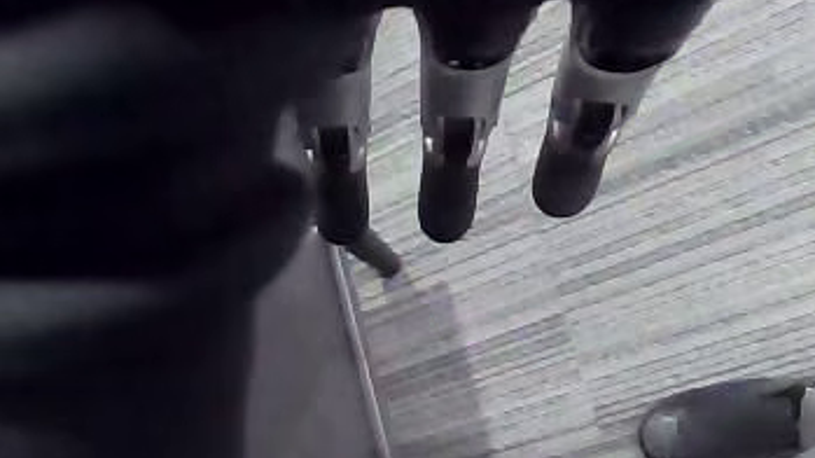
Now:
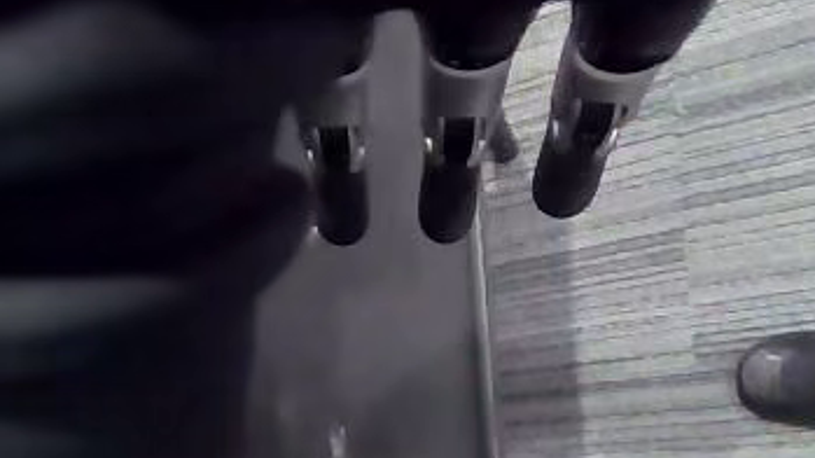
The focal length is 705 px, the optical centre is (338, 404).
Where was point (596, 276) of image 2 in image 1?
[494, 367]
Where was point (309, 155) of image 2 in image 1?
on the gripper
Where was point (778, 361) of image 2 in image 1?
[673, 421]
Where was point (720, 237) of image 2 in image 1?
[597, 315]
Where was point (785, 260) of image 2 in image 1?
[659, 328]
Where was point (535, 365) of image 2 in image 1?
out of view
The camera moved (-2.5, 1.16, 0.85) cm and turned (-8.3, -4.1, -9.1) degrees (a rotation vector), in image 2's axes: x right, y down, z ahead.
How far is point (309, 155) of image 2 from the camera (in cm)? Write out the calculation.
Same point in image 1: it moves with the camera, so can't triangulate
Depth ~ 14.6 cm
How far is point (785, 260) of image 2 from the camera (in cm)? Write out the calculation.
Same point in image 1: (659, 328)
Lens distortion: small
Corrected for the turn = (659, 328) rotated by (8.3, 4.1, 9.1) degrees = (747, 278)
Parallax in x = 747 - 785 = -38 px
Pixels from centre = 747 - 338 = 409 px
Depth = (focal length * move right - pixels from centre * move ahead) / parallax = (705 * (-2.5) - 409 * 0.85) / (-38) = (-1762.5 - 347.65) / (-38) = -2110.15 / (-38) = 55.5 cm
